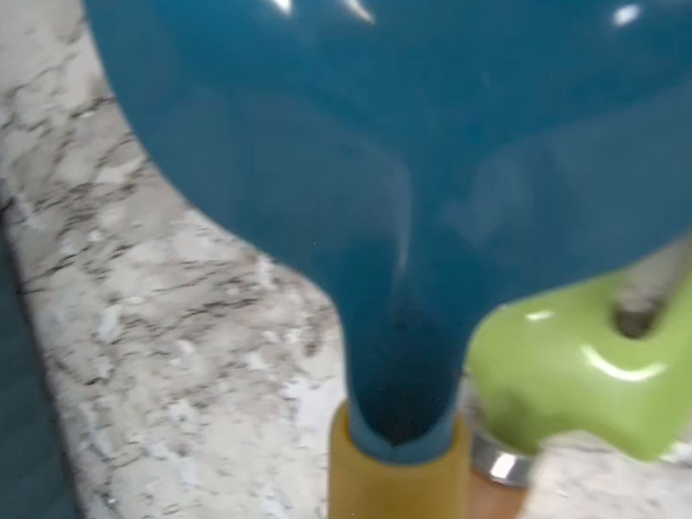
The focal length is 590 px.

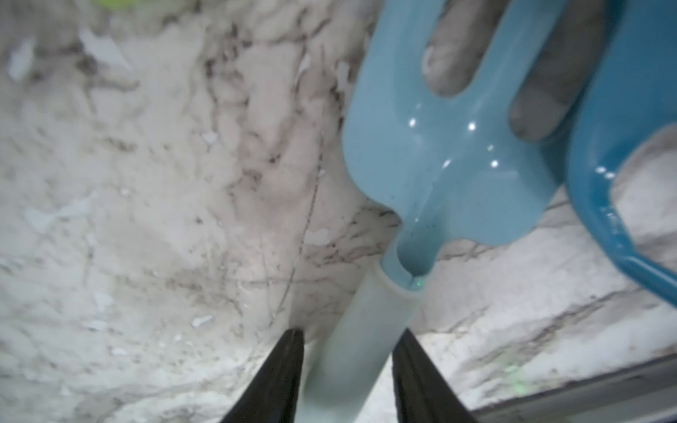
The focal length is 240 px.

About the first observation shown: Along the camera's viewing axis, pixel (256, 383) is 19 cm out.
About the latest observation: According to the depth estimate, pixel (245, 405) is 6 cm from the camera.
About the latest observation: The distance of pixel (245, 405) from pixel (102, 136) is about 8 cm.
